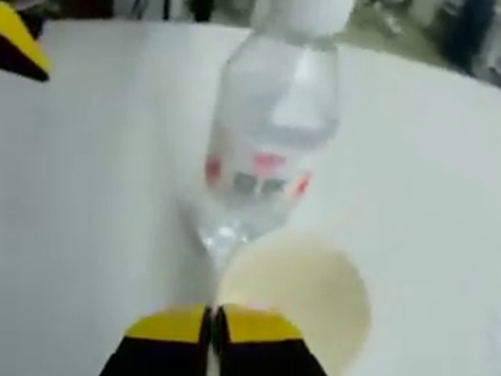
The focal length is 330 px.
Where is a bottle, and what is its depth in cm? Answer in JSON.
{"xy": [266, 143], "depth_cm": 13.2}
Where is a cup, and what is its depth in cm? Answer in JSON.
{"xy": [302, 298], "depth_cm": 13.1}
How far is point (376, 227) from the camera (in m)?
0.250
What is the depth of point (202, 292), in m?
0.199
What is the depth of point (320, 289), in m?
0.133
